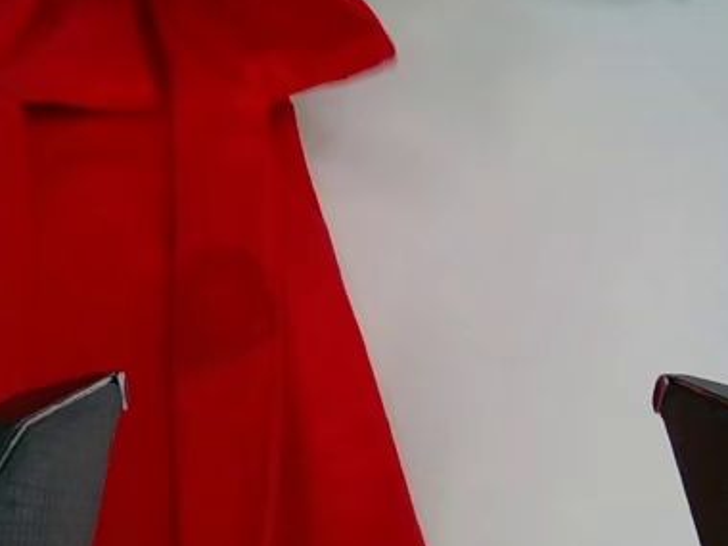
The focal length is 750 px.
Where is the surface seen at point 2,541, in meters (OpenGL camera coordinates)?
(-0.032, -0.024, -0.064)

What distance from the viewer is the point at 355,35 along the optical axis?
0.900 ft

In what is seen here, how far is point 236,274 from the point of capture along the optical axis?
21.8 centimetres

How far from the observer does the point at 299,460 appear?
181 mm

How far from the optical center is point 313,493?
17.5cm

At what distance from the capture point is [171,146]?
0.834 ft

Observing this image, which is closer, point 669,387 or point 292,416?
point 669,387

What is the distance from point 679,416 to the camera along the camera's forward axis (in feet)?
0.320

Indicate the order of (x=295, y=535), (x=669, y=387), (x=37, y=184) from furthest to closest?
(x=37, y=184), (x=295, y=535), (x=669, y=387)

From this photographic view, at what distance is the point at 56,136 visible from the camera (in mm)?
246

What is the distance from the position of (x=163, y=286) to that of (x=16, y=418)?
0.142 m

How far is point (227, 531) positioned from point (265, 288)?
7.4 cm

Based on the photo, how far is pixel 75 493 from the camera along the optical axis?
3.25 inches

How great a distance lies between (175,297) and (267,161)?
67 mm

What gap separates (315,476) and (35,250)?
10.4 cm

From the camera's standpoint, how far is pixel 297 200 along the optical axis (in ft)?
0.814

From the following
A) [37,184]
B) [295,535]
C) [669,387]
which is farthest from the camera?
[37,184]

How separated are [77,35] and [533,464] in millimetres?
221

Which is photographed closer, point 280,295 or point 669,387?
point 669,387

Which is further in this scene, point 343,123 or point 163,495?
point 343,123

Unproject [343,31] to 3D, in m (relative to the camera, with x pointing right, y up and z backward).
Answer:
(-0.007, 0.086, -0.274)

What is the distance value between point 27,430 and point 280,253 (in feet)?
0.520

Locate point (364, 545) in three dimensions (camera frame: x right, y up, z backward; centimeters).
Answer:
(0.0, -6.3, -16.9)
